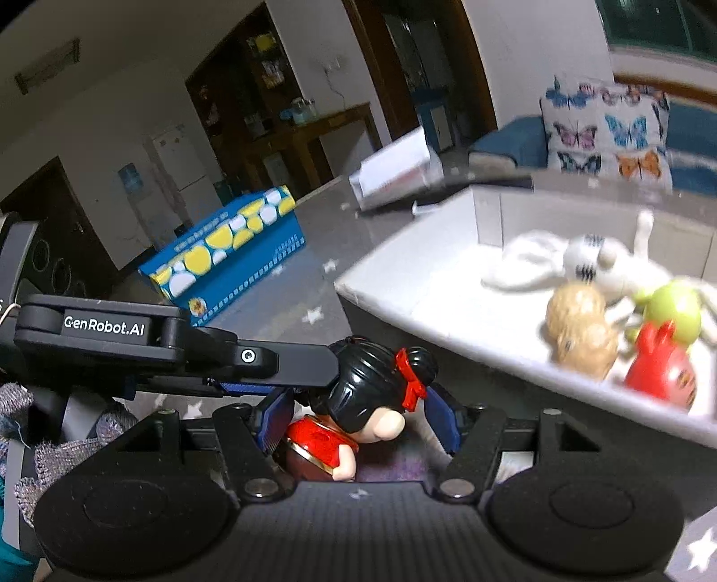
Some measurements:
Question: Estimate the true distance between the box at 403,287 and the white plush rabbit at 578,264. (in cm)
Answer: approx. 14.6cm

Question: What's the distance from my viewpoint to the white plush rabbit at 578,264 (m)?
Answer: approx. 0.213m

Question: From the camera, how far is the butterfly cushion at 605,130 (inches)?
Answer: approx. 38.2in

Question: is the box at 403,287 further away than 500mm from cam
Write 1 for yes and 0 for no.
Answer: 0

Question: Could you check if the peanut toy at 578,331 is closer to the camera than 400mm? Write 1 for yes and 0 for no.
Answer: 1

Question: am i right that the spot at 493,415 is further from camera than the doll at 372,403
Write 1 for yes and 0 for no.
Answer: 0

